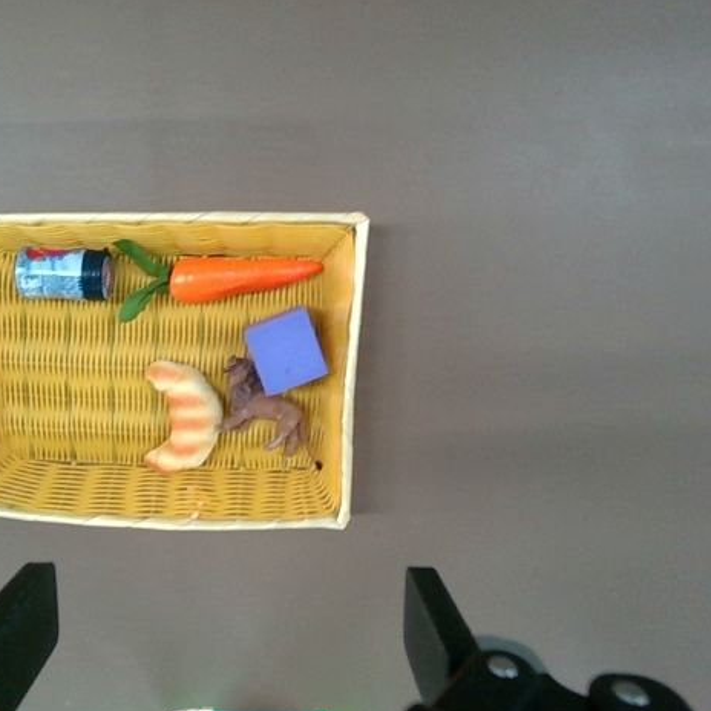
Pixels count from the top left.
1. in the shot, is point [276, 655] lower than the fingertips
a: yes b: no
a
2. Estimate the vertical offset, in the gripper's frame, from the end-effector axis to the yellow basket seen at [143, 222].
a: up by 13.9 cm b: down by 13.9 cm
a
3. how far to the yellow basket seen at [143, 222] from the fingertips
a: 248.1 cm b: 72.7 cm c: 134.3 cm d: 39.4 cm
d
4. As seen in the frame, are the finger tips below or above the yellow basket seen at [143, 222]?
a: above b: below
b
